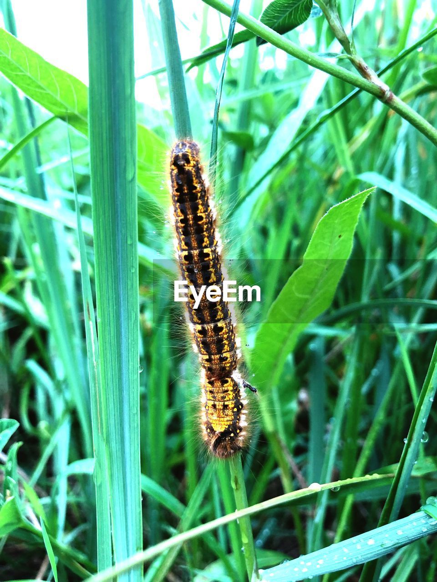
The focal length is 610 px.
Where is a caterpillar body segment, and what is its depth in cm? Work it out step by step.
Position in the image: (207, 312)
Edge pixels: (182, 142), (231, 454)
Size in the image = sqrt((231 - 182)^2 + (454 - 142)^2) = 316 px
True size: about 5.9 cm
Depth = focal length * true size / size in the image = 610 * 5.9 / 316 = 11.4 cm
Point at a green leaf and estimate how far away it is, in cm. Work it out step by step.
Position in the image: (306, 289)
Edge pixels: (257, 383), (371, 188)
Size in the image = sqrt((371 - 257)^2 + (383 - 188)^2) = 226 px
True size: about 4.4 cm
Depth = focal length * true size / size in the image = 610 * 4.4 / 226 = 11.9 cm
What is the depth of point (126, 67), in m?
0.077
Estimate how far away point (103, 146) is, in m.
0.080
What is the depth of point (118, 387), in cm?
9.1
